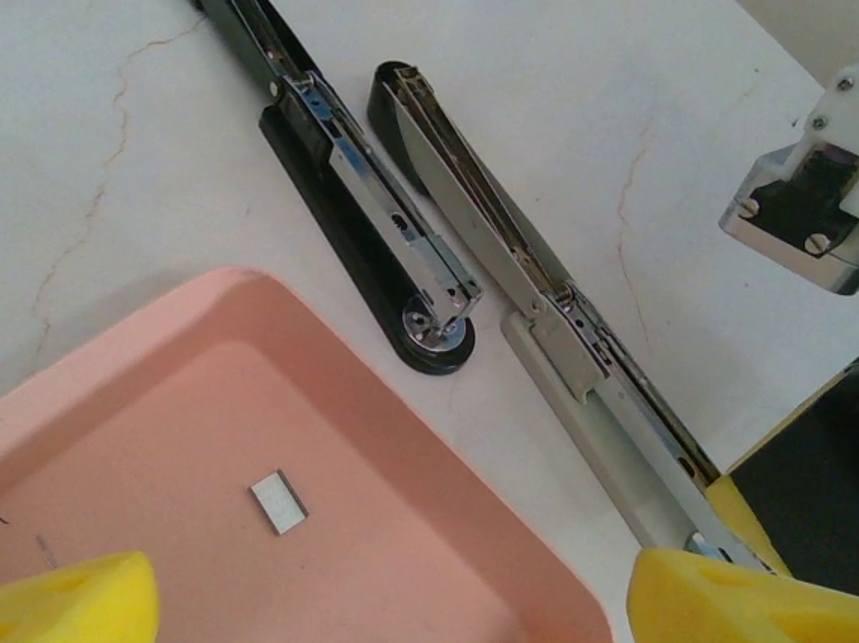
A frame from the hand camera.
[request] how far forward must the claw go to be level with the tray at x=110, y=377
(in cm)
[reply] 9.9cm
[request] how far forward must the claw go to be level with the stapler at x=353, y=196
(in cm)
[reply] 19.2cm
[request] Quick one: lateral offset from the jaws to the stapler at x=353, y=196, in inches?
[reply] left: 0.6in
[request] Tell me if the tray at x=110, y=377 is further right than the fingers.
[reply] no
